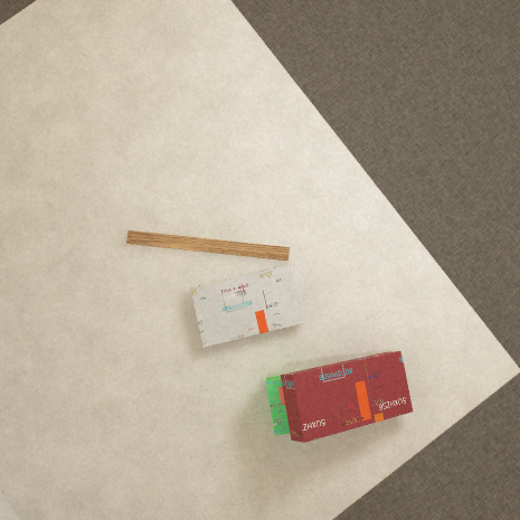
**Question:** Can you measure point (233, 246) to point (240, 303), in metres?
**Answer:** 0.105

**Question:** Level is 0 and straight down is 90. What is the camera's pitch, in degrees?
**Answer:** 84

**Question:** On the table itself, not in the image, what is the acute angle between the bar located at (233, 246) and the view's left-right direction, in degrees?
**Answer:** 6

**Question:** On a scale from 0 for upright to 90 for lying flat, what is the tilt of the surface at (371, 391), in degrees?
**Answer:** 63

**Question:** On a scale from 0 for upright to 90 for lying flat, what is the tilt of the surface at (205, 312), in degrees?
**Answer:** 90

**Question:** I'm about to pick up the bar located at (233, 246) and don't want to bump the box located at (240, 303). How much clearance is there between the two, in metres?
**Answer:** 0.009

